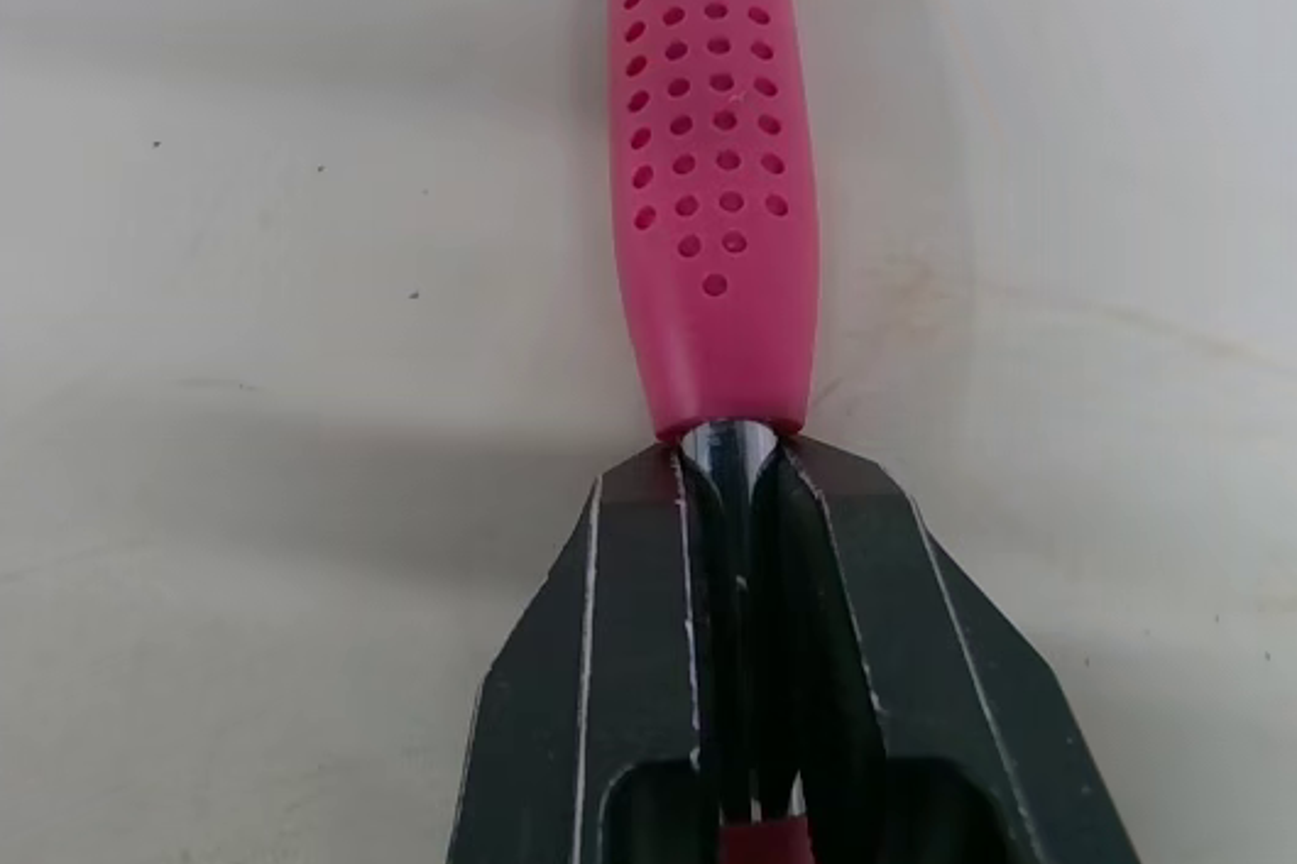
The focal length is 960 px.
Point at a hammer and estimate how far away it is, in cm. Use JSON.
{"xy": [713, 123], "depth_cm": 10.0}
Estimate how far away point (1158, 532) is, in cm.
10.0
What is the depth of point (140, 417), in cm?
10.5
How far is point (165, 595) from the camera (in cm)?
9.9
